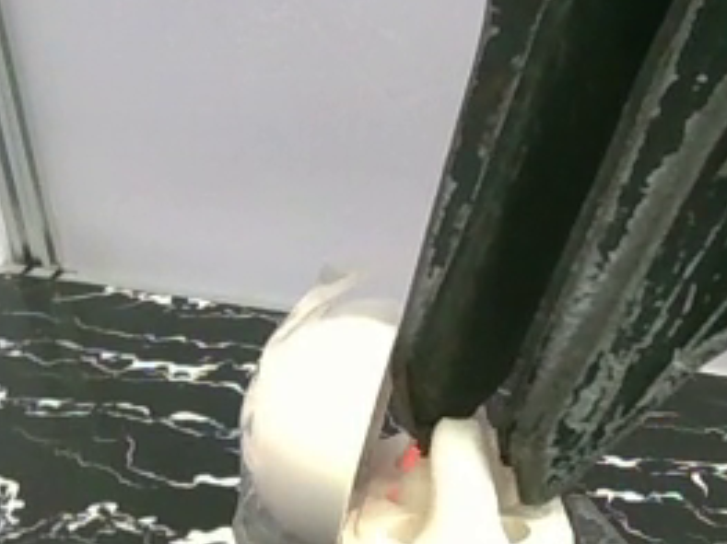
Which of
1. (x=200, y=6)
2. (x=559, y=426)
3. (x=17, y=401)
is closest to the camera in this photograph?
(x=559, y=426)

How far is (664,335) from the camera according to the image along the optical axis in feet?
0.355

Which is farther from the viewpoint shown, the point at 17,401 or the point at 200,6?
the point at 200,6

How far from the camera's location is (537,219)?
0.112 meters

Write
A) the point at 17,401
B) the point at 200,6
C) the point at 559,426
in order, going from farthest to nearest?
the point at 200,6
the point at 17,401
the point at 559,426

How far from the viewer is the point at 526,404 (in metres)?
0.103

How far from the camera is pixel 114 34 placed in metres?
0.882

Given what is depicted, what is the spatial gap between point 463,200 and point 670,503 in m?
0.567

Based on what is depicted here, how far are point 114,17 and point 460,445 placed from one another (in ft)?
2.683

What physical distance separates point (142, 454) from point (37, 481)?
0.214 feet

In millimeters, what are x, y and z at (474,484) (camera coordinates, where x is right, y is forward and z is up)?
(11, 106, -21)

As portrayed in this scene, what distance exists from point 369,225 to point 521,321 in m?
0.764

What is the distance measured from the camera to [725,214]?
0.107 metres

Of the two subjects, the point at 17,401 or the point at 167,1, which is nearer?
the point at 17,401

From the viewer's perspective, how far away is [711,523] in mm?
611

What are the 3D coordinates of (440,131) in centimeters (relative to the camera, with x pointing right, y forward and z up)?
(6.0, 82.1, 10.4)

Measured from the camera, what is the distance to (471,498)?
0.105 meters

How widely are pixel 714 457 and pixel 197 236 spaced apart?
48.0 cm

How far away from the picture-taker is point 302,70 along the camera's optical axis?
83.9 centimetres

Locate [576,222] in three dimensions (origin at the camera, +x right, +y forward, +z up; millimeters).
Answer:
(23, 116, 5)

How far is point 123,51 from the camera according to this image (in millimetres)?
886

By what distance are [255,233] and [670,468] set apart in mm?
414

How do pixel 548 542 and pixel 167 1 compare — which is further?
pixel 167 1
